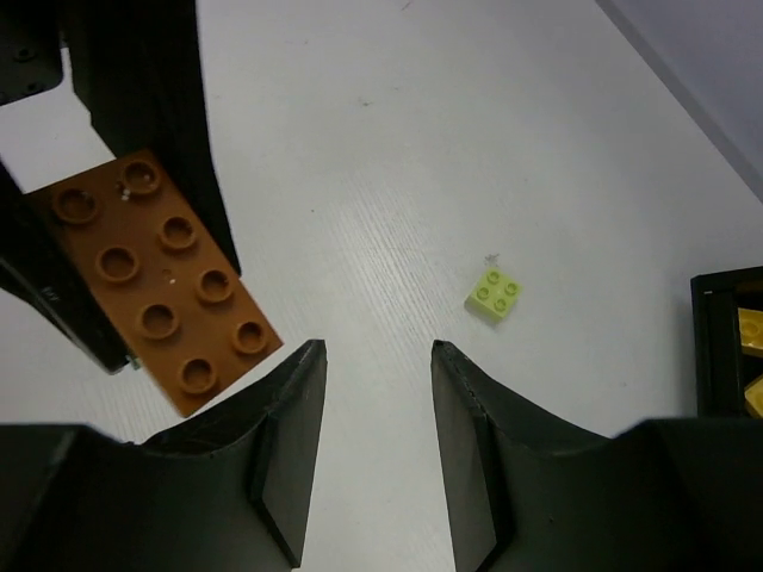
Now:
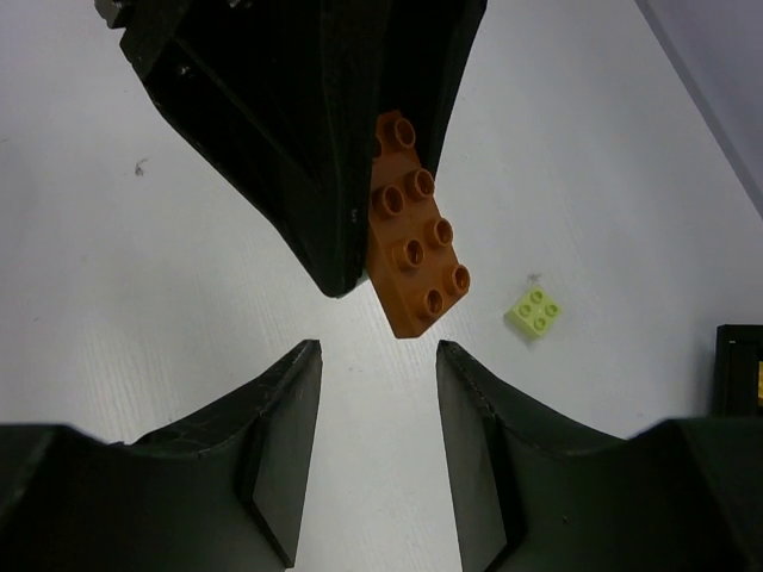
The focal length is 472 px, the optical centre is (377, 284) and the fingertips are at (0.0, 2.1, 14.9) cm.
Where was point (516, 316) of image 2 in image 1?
[475, 300]
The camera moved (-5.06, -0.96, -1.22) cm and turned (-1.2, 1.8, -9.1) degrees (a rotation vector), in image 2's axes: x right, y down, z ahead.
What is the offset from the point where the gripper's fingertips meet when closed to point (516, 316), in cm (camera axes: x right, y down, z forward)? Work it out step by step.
Match in image 1: (475, 300)
Lens distortion: small
Corrected for the turn = (475, 300) rotated by (1.2, -1.8, 9.1) degrees = (457, 304)
Parallax in x = 457 - 516 = -59 px
Pixels from centre = 457 - 377 = 80 px
Depth = (focal length * move right - pixels from centre * move ahead) / parallax = (472 * (-5.06) - 80 * (-1.22)) / (-59) = (-2388.32 - (-97.6)) / (-59) = -2290.72 / (-59) = 38.8 cm
Right of the camera = (x - centre x) * depth / focal length = (516 - 377) * 38.8 / 472 = 11.4 cm
Down from the camera = (y - centre y) * depth / focal length = (316 - 284) * 38.8 / 472 = 2.6 cm
From the fingertips = (right, down, depth) - fingertips = (11.4, 2.6, 38.8) - (0.0, 2.1, 14.9) = (11.4, 0.5, 23.9) cm
Is that point where the fingertips would close? no
